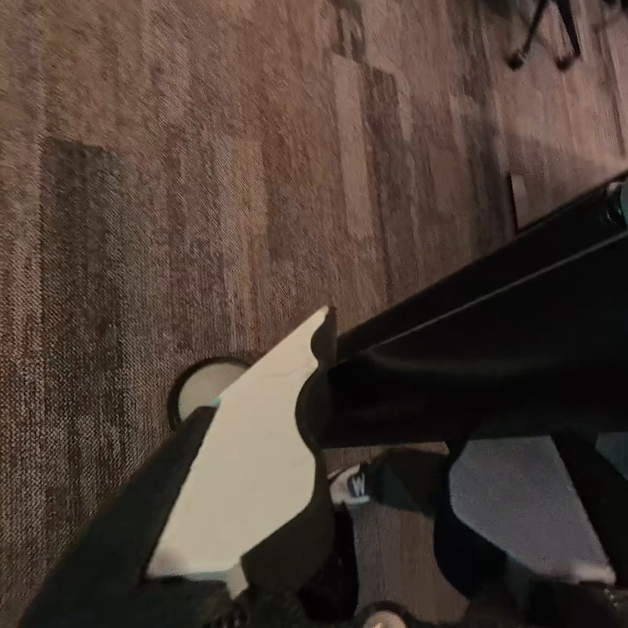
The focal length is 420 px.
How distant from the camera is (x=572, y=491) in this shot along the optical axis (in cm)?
6.4

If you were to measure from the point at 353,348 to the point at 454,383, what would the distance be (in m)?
0.08

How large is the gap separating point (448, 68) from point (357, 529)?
5.700 feet

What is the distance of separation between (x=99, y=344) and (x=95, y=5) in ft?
2.82

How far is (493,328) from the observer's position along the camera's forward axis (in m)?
0.08

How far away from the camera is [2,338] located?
3.284ft

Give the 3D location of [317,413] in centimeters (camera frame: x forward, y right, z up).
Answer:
(9.8, 0.2, -2.4)

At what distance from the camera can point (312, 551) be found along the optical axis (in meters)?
0.07

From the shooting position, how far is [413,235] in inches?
57.37

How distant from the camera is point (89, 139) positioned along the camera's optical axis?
1.18 m

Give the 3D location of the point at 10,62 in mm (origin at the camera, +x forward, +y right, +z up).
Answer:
(1163, -651, 544)

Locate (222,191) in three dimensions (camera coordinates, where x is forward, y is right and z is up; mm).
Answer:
(1259, -228, 317)

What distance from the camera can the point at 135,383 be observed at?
1054 millimetres

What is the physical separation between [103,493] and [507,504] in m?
1.09

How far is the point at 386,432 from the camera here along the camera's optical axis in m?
0.11

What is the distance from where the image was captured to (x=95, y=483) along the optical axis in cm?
97.4
